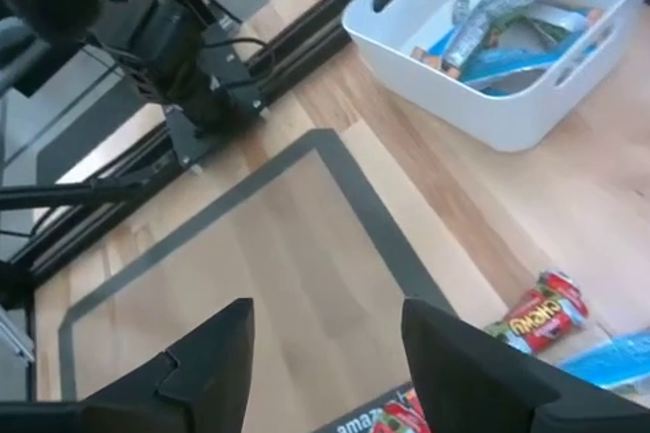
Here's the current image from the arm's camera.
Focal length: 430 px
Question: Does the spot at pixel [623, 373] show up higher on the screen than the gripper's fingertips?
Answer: No.

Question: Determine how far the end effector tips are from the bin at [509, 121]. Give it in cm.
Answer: 26 cm.

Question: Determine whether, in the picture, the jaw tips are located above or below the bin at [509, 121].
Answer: Below.

